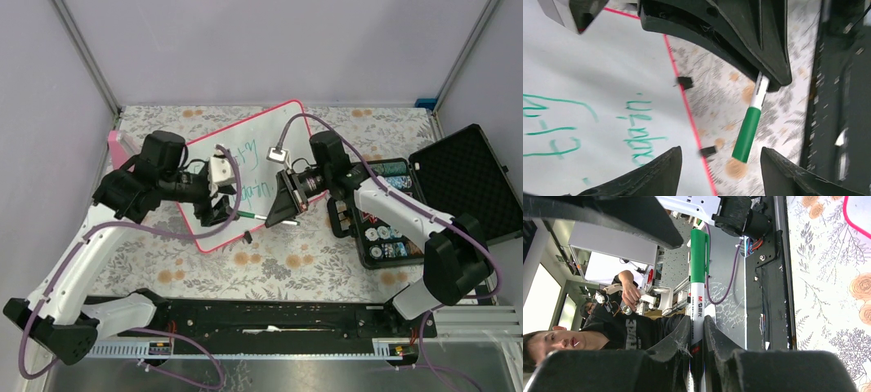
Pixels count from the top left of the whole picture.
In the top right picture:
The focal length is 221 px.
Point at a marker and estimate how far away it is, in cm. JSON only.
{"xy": [750, 128], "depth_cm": 16.3}
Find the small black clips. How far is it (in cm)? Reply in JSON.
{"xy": [708, 151], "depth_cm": 39.5}
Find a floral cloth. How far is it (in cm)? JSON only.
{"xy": [730, 108], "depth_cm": 44.2}
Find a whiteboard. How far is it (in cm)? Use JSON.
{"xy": [581, 66], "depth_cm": 30.6}
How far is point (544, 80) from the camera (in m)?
0.27
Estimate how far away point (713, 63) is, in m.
0.46
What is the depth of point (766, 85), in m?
0.17
